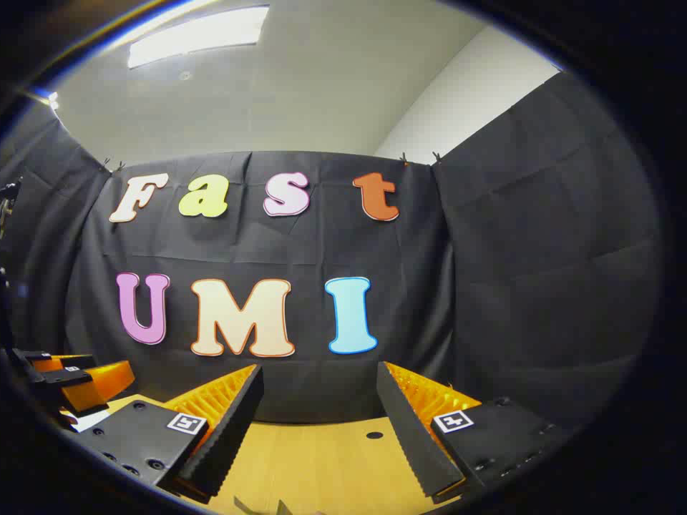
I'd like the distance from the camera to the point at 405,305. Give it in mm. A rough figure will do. Roughly 830 mm.
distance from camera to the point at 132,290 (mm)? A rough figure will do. 587 mm, roughly.
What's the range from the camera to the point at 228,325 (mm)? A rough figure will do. About 665 mm from the camera.
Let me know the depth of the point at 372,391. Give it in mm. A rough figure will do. Close to 698 mm.
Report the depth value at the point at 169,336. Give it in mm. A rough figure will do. 585 mm or so.
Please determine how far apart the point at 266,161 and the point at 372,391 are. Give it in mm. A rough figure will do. Close to 1202 mm.
